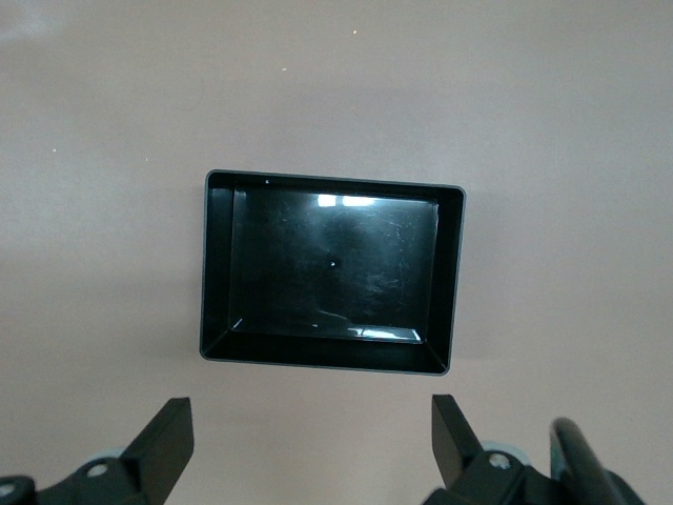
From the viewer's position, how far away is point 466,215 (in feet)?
1.960

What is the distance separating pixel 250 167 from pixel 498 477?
1.828 feet

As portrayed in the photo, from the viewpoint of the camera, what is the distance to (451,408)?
0.440 feet

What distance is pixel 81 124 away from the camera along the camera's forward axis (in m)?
0.593

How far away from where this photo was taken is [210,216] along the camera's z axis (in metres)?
0.513

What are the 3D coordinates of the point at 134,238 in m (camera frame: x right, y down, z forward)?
(-0.308, -0.024, 0.608)

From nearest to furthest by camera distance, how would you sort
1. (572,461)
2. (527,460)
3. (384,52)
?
1. (572,461)
2. (384,52)
3. (527,460)

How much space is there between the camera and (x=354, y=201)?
596 mm

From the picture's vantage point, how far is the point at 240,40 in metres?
0.580

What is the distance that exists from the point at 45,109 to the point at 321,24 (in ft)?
1.385

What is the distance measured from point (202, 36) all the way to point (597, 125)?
0.584m

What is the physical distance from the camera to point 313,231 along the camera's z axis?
0.602 meters

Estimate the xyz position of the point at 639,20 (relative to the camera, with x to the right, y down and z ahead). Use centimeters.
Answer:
(42.2, -32.8, 56.7)

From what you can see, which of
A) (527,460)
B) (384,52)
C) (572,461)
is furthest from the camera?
(527,460)

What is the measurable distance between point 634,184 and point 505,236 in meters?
0.200

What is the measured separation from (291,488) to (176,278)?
14.76 inches

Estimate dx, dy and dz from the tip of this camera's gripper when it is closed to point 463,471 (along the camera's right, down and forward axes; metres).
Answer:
(0.044, -0.001, -0.055)

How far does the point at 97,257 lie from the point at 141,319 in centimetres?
11.4

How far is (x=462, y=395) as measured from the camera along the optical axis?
62.0cm

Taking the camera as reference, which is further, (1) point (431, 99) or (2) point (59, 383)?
(2) point (59, 383)

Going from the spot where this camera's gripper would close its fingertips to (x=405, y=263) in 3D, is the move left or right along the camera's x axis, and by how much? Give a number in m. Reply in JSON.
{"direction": "right", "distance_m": 0.109}

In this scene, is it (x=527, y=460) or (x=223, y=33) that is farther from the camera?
(x=527, y=460)

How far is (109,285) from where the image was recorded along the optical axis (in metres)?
0.614

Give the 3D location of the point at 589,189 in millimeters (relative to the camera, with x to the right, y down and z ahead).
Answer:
(365, -94, 589)

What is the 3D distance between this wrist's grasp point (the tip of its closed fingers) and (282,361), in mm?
377

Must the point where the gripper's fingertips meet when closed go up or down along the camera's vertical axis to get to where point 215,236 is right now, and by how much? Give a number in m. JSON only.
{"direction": "up", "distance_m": 0.083}

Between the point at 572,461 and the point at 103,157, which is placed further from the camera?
the point at 103,157
